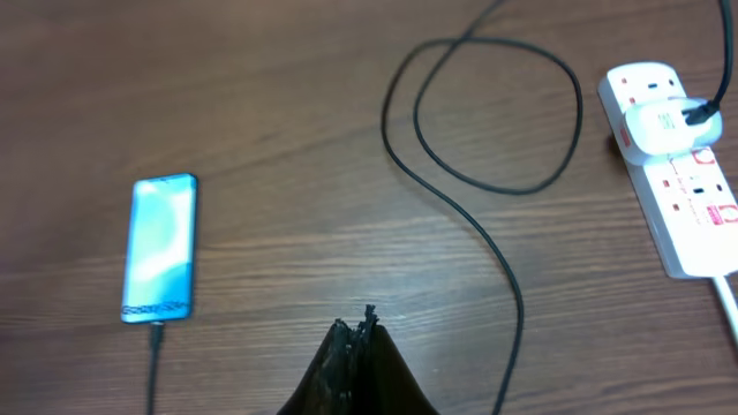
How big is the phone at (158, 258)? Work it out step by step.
True size ≈ 15.8 cm
Edges: (155, 321), (163, 176)
Size in pixels = √((163 − 155)² + (321 − 176)²) = 145 px
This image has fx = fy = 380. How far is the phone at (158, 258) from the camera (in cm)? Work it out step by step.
Distance = focal length × true size ÷ size in pixels = 380 × 15.8 ÷ 145 = 41.4 cm
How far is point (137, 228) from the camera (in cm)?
40.9
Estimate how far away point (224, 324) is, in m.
0.372
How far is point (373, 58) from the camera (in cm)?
44.1
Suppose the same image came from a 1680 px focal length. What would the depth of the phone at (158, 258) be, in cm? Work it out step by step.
Distance = focal length × true size ÷ size in pixels = 1680 × 15.8 ÷ 145 = 183.1 cm
